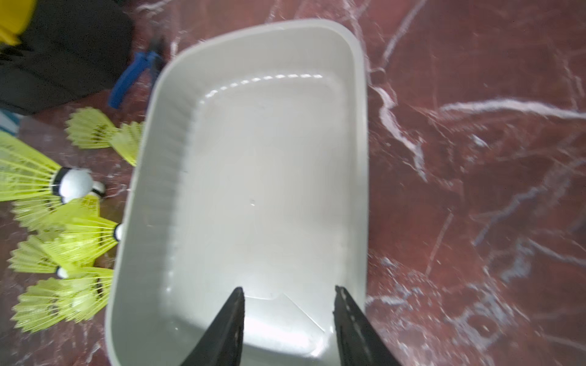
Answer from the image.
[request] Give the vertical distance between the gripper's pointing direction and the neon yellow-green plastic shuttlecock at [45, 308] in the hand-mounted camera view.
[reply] Down: 0.183m
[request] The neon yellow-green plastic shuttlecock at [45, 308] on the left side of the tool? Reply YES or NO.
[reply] YES
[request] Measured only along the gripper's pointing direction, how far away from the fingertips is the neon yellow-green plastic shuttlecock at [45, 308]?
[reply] 0.113m
